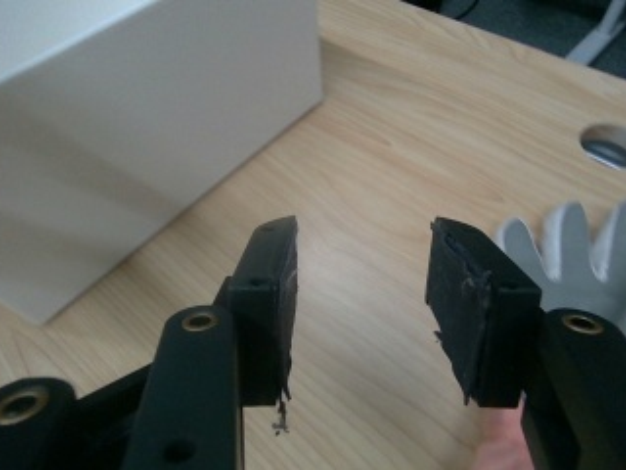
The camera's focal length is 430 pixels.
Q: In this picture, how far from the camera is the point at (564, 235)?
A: approx. 26 centimetres
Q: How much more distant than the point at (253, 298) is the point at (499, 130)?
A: approx. 27 centimetres
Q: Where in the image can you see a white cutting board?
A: There isn't a white cutting board in this view.
